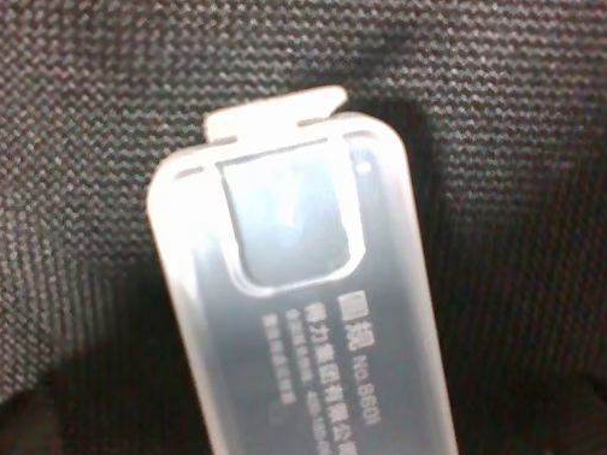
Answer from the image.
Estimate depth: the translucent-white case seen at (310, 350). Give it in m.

0.095

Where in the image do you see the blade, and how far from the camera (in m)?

Blade not found.

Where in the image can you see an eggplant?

Can't see any eggplant.

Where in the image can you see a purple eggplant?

Not found.

